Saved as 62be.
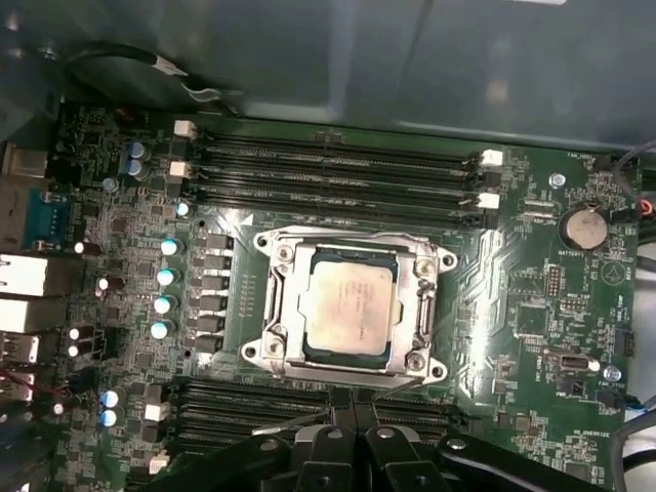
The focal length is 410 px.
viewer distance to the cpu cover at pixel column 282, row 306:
0.20 m
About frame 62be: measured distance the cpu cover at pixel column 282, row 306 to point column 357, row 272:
0.04 m
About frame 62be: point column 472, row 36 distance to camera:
0.12 m
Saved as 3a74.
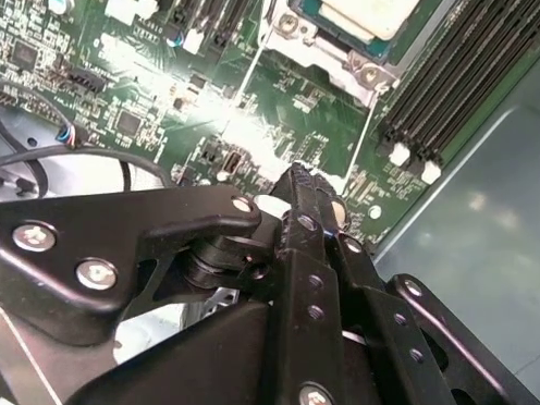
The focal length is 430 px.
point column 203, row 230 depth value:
0.10 m
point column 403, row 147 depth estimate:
0.22 m
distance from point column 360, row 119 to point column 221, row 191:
0.13 m
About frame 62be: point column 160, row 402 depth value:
0.19 m
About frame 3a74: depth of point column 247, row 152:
0.24 m
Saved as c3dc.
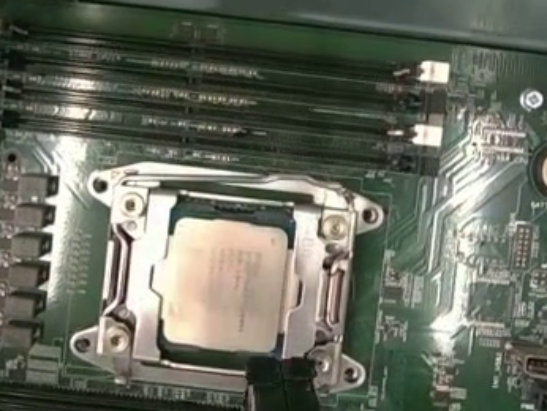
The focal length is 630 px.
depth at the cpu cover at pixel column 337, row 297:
0.22 m
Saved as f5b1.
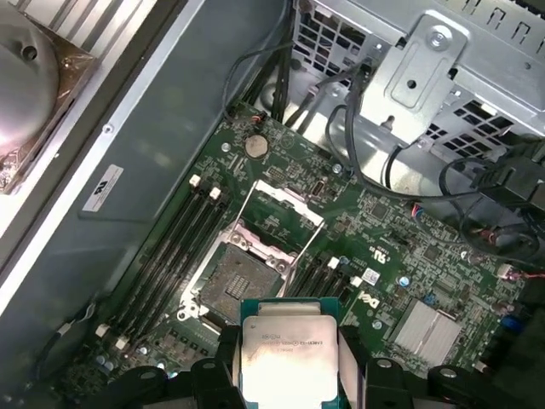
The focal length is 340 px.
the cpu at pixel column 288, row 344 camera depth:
0.15 m
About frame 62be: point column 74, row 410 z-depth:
0.20 m
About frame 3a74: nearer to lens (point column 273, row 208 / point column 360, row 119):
point column 273, row 208
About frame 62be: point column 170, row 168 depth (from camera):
0.21 m
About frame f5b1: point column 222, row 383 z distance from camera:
0.10 m
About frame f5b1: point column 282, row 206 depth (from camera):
0.30 m
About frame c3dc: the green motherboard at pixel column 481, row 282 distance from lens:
0.23 m
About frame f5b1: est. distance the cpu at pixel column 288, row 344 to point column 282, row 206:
0.16 m
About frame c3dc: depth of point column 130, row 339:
0.21 m
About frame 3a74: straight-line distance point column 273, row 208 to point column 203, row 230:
0.04 m
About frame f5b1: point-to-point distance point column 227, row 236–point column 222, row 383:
0.20 m
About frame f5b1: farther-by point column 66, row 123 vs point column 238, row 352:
0.19 m
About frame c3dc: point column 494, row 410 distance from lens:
0.23 m
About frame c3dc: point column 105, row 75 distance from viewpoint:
0.21 m
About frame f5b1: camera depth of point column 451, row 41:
0.22 m
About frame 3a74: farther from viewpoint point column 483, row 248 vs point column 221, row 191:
point column 483, row 248
